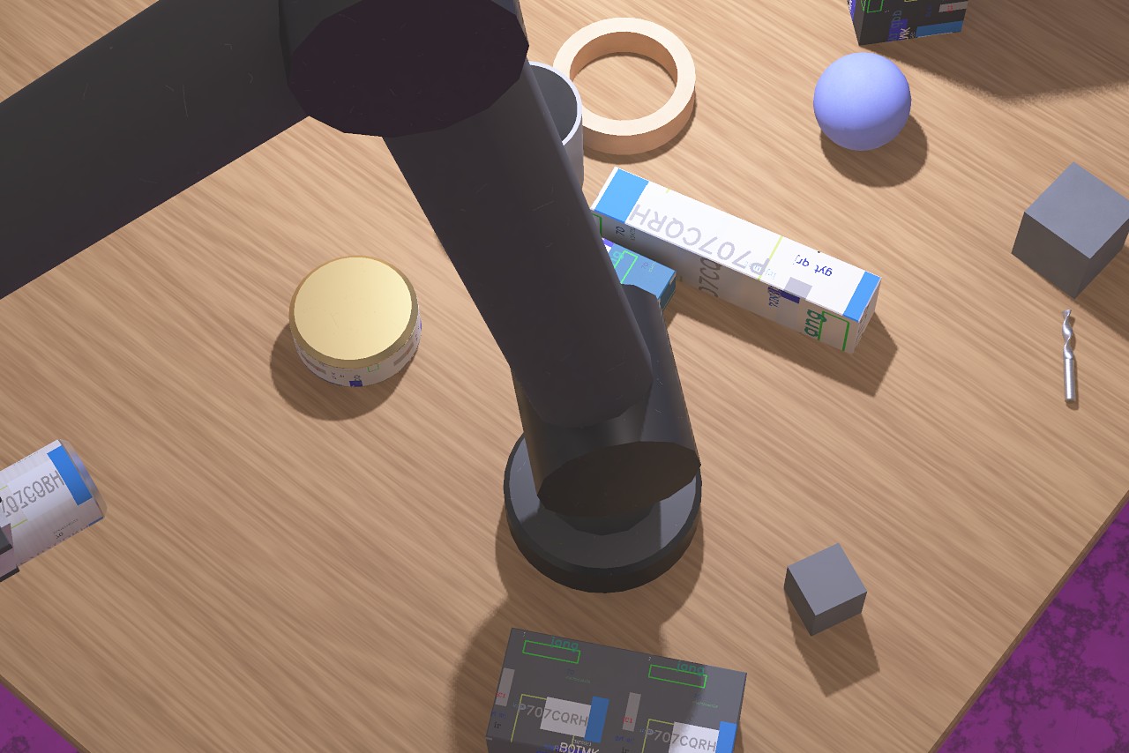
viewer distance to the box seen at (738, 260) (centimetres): 139
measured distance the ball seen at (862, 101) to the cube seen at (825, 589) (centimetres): 34
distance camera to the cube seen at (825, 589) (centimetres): 129
